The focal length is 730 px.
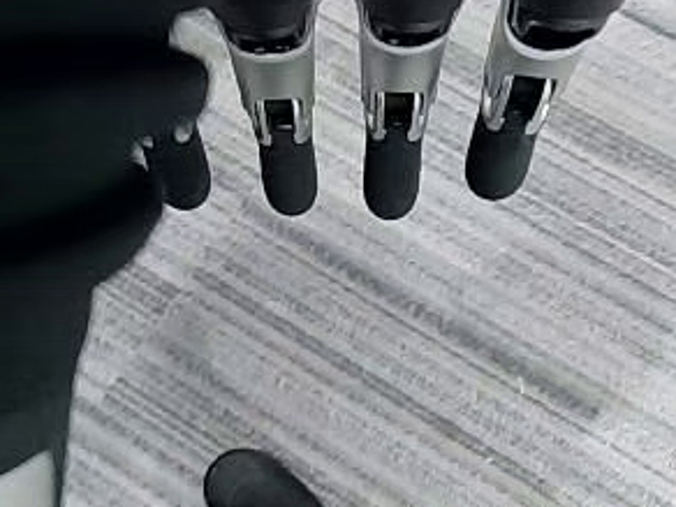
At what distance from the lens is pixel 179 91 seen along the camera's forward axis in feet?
0.224

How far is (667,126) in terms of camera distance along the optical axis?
2.103 ft

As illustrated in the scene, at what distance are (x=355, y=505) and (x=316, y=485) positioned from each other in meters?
0.033

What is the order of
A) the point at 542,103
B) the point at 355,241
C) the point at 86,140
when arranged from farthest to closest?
the point at 355,241 → the point at 542,103 → the point at 86,140

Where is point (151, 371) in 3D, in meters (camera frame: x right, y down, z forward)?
(-0.146, 0.092, 0.558)

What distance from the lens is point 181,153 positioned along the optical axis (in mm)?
163

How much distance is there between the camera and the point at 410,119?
182 mm

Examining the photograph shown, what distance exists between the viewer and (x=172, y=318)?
0.574 metres

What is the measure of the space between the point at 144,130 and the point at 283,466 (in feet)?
1.626

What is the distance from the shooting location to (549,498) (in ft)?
1.720

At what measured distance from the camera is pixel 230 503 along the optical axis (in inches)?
20.08

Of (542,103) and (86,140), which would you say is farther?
(542,103)

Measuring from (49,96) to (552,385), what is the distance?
54.6 centimetres

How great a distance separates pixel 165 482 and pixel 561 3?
0.487 m

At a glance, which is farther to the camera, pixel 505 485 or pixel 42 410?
pixel 505 485

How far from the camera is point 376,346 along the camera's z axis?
1.862 ft

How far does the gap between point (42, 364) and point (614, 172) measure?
0.614 metres

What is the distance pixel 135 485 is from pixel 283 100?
436 mm

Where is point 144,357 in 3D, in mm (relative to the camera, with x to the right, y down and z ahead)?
(-152, 81, 562)

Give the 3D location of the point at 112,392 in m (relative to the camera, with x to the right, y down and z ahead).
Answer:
(-0.175, 0.107, 0.552)

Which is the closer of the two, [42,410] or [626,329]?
[42,410]

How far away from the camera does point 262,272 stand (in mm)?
589

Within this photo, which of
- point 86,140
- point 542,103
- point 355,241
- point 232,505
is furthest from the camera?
point 355,241
